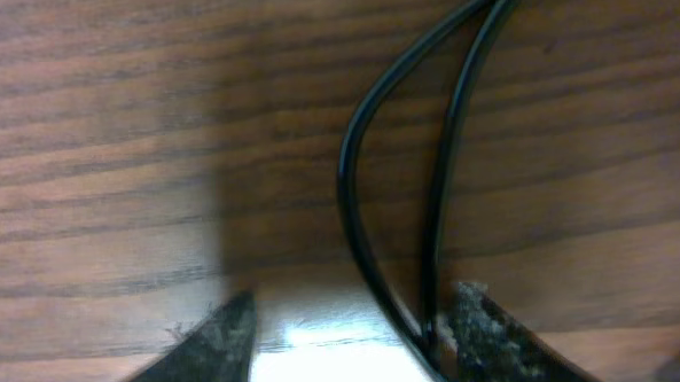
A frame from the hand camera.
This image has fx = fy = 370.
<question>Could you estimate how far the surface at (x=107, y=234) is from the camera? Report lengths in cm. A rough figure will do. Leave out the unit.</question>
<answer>10</answer>
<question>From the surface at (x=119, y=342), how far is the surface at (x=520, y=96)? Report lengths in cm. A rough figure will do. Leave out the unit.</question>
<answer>12</answer>
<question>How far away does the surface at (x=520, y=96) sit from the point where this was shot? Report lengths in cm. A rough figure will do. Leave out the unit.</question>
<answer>9</answer>
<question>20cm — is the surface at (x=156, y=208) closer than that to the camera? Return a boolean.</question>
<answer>True</answer>
